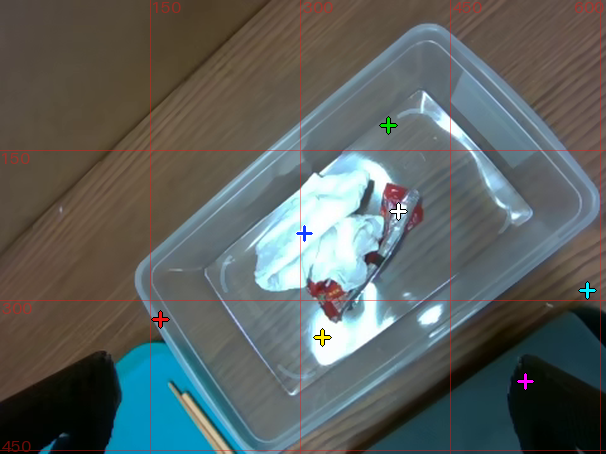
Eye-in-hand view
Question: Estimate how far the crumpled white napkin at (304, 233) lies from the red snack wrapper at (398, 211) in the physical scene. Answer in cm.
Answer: 8.7

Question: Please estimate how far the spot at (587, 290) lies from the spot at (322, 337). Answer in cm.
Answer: 24.1

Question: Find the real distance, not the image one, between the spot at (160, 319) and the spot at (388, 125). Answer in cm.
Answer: 27.2

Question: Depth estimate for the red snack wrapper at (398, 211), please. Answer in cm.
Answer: 36.6

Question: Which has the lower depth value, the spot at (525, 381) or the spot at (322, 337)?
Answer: spot at (525, 381)

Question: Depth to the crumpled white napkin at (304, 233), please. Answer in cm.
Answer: 37.4

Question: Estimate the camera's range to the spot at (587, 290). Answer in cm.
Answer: 35.0

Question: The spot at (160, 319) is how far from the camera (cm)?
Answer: 33.6

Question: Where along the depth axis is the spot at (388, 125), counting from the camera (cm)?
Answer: 39.9

